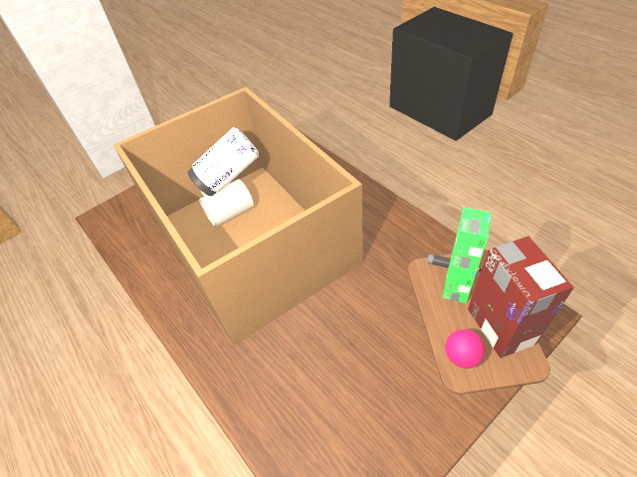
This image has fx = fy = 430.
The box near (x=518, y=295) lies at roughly 22.0 inches from the camera.
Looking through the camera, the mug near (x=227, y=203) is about 37.1 inches away.
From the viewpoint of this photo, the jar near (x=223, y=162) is 34.7 inches away.
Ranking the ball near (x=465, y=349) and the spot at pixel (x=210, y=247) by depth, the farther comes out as the spot at pixel (x=210, y=247).
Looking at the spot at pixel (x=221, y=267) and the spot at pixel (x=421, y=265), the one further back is the spot at pixel (x=421, y=265).
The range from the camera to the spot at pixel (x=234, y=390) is 29.1 inches.
